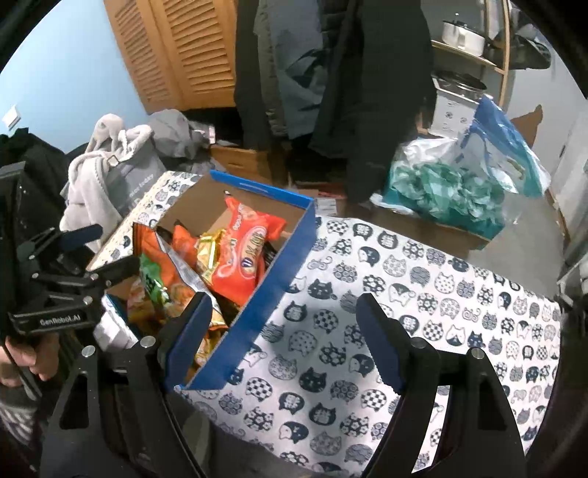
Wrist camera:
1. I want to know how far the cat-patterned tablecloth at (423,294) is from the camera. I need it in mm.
Estimated at 327 millimetres.
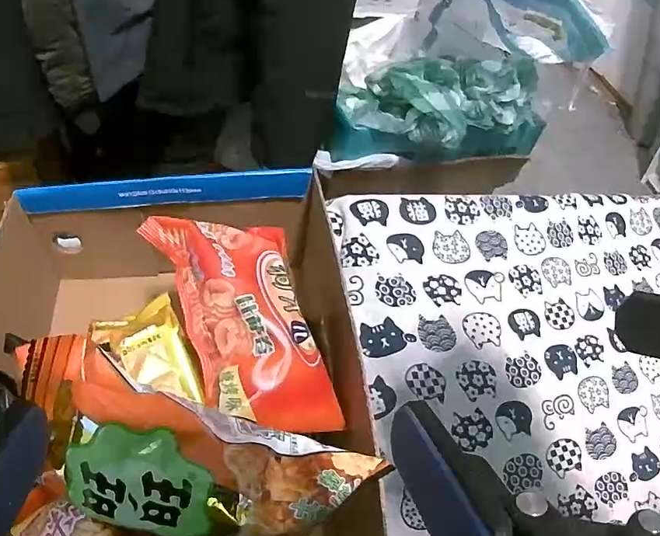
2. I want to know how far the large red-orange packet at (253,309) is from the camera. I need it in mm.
Estimated at 246 millimetres.
